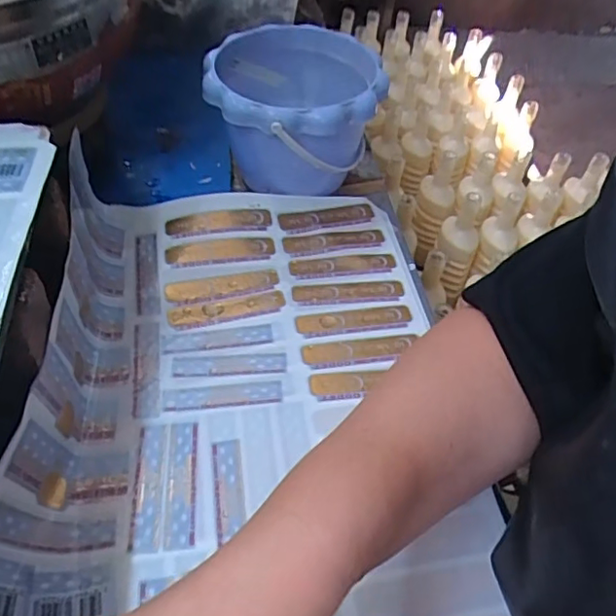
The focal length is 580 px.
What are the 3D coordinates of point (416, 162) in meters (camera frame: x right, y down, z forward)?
(0.246, -0.329, 1.301)

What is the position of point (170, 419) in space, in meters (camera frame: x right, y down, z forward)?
(-0.093, 0.076, 0.391)

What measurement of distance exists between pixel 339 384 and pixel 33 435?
19.8cm

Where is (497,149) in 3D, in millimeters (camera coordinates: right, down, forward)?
(426, -356, 1296)

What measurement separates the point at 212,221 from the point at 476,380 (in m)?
0.283

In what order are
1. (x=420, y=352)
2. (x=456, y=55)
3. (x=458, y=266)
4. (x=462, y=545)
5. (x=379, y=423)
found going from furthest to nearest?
(x=456, y=55)
(x=458, y=266)
(x=462, y=545)
(x=420, y=352)
(x=379, y=423)

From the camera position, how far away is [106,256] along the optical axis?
0.467 meters

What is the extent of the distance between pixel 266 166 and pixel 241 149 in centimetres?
2.5

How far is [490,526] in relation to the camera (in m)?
0.350

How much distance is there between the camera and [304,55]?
539 millimetres

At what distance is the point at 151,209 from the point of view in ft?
1.655

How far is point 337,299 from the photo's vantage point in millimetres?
463

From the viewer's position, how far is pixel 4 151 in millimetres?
356

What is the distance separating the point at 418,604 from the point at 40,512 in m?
0.222

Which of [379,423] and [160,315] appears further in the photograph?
[160,315]

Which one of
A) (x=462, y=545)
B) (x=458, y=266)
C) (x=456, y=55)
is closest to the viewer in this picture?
(x=462, y=545)

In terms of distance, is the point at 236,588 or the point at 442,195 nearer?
the point at 236,588

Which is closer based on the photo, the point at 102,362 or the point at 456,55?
the point at 102,362

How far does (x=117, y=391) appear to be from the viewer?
1.321ft

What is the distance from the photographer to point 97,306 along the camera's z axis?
17.25 inches

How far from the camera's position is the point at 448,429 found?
26.3 centimetres

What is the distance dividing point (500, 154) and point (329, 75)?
34.99 inches

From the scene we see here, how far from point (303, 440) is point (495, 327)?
152mm
